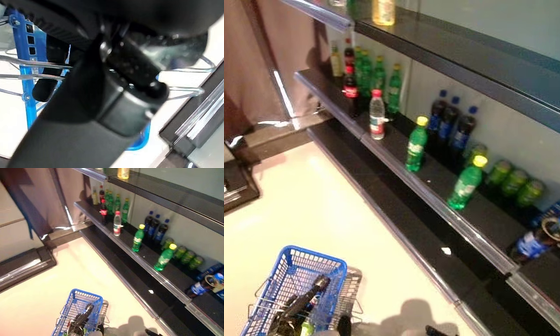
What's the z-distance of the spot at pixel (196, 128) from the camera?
Roughly 89.9 cm.
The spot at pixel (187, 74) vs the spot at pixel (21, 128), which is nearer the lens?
That's the spot at pixel (21, 128).
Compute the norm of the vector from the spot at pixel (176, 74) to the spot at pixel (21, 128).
Roughly 92.1 cm in a straight line.
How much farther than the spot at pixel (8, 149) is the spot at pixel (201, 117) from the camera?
Around 36.7 cm deeper.
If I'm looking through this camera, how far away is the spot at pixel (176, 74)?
It's about 88.2 cm away.
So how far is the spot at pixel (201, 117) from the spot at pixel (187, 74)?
Roughly 31.9 cm in a straight line.
